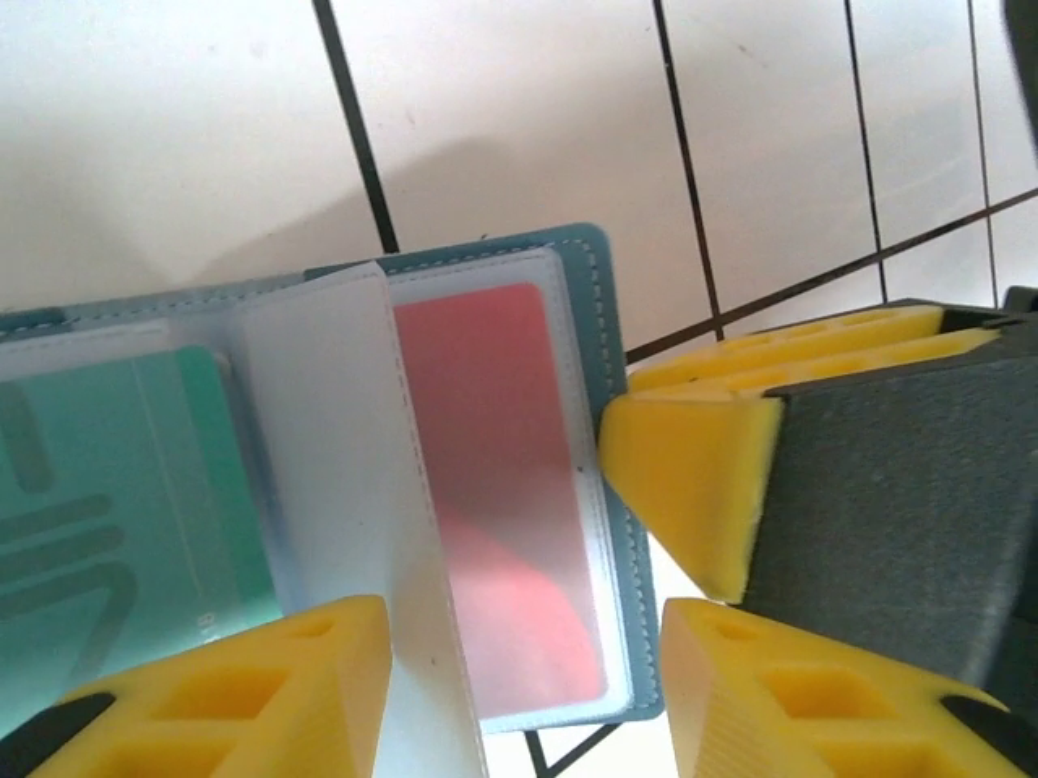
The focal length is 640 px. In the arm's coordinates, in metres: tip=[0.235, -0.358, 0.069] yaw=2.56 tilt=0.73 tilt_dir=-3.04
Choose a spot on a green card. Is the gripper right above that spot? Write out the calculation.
Green card: at (115, 487)
Going straight down, the gripper lands at: (371, 540)
Offset right in the picture: about -0.049 m
Offset up in the picture: about 0.019 m
Picture right, in the arm's axes = (cos(yaw), sin(yaw)) = (cos(2.56), sin(2.56)) = (-0.836, 0.549)
Picture up, in the arm's axes = (-sin(yaw), cos(yaw)) = (-0.549, -0.836)
Move = offset right * picture right + offset up * picture up = -0.049 * (-0.836, 0.549) + 0.019 * (-0.549, -0.836) = (0.031, -0.043) m
New position = tip + move = (0.235, -0.358) + (0.031, -0.043) = (0.266, -0.401) m
Length of the move = sqrt(0.031^2 + (-0.043)^2) = 0.053 m
Lined up (within 0.02 m)? 0.053 >= 0.02, so no
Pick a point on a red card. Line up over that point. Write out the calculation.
Red card: at (503, 470)
Going straight down, the gripper lands at: (371, 540)
Offset right in the picture: about 0.014 m
Offset up in the picture: about 0.019 m
Picture right, in the arm's axes = (cos(yaw), sin(yaw)) = (cos(2.56), sin(2.56)) = (-0.836, 0.549)
Picture up, in the arm's axes = (-sin(yaw), cos(yaw)) = (-0.549, -0.836)
Move = offset right * picture right + offset up * picture up = 0.014 * (-0.836, 0.549) + 0.019 * (-0.549, -0.836) = (-0.022, -0.008) m
New position = tip + move = (0.235, -0.358) + (-0.022, -0.008) = (0.213, -0.366) m
Length of the move = sqrt((-0.022)^2 + (-0.008)^2) = 0.023 m
Already lined up (within 0.02 m)? 0.023 >= 0.02, so no
